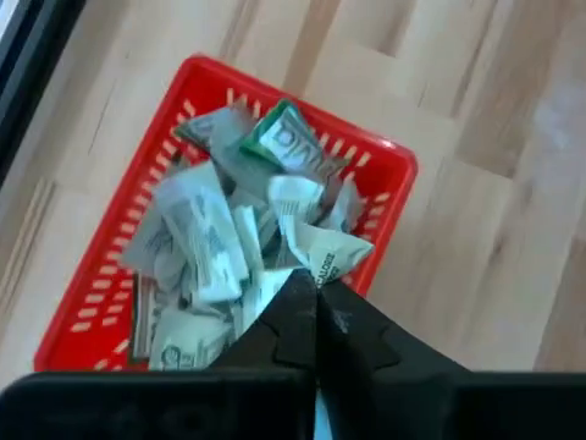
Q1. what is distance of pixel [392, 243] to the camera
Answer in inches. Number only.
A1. 8.9

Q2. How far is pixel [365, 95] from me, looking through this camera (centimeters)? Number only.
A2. 23.5

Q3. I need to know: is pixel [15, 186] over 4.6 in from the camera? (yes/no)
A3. yes

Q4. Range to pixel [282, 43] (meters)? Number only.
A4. 0.235

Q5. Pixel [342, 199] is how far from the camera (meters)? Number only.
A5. 0.179

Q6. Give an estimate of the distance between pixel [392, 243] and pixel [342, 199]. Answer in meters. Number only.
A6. 0.063

